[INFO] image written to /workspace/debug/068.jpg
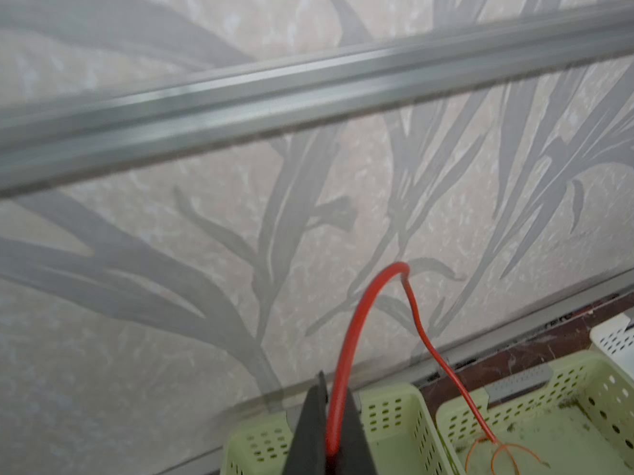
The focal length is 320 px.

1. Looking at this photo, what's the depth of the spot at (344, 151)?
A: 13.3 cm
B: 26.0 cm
B: 26.0 cm
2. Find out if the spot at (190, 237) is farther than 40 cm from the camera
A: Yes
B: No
B: No
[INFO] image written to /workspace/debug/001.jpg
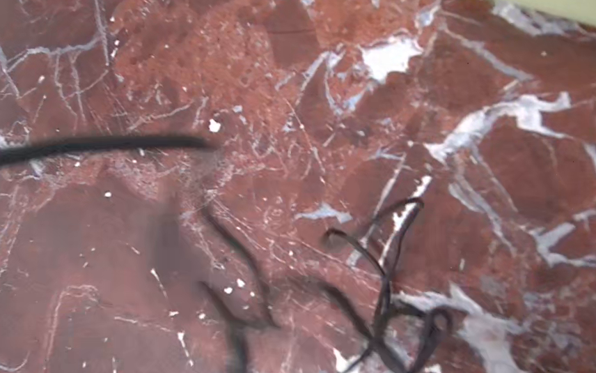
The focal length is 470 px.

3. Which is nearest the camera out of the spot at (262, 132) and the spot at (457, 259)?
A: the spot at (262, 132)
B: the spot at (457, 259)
B: the spot at (457, 259)
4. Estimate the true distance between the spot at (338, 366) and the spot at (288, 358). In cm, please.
1.9 cm
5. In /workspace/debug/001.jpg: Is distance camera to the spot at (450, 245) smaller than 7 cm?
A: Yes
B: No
B: No
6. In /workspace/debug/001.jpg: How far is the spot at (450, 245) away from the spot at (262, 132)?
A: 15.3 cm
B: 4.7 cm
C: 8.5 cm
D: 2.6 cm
C: 8.5 cm
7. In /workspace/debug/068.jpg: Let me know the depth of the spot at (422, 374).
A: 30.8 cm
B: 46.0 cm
B: 46.0 cm
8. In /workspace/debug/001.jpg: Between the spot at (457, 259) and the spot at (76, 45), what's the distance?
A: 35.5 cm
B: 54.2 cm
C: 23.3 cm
C: 23.3 cm
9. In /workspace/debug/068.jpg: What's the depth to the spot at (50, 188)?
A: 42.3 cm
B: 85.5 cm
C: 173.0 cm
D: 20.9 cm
D: 20.9 cm
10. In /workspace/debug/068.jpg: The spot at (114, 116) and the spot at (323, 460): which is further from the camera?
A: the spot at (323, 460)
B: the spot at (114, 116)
B: the spot at (114, 116)
